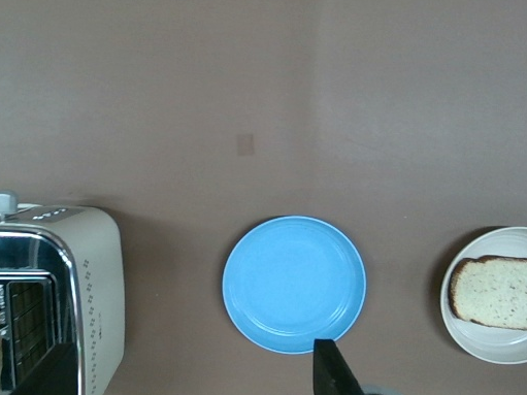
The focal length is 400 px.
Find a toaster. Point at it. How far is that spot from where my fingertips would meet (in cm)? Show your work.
Where the fingertips would meet: at (197, 350), depth ~ 16.4 cm
Toaster: at (46, 262), depth ~ 39.1 cm
Ahead = object depth - fingertip depth = 39.1 - 16.4 = 22.7 cm
Right of the fingertips ~ -16.3 cm
Down from the fingertips ~ 0.0 cm
Straight-line distance = sqrt(ahead**2 + right**2 + down**2) = sqrt(22.7**2 + (-16.3)**2 + 0.0**2) = 27.9 cm
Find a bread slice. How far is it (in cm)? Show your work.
Location: (495, 292)
Edges: (499, 256), (499, 327)
Size in the image = 327 - 256 = 71 px
Physical size ~ 10.2 cm
Depth = focal length * physical size / size in the image = 400 * 10.2 / 71 = 57.5 cm
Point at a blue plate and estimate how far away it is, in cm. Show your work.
Location: (294, 282)
Edges: (228, 314), (358, 254)
Size in the image = sqrt((358 - 228)**2 + (314 - 254)**2) = 143 px
Physical size ~ 19.8 cm
Depth = focal length * physical size / size in the image = 400 * 19.8 / 143 = 55.4 cm
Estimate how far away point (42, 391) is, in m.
0.121
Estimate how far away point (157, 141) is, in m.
0.557
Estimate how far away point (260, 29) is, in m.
0.538
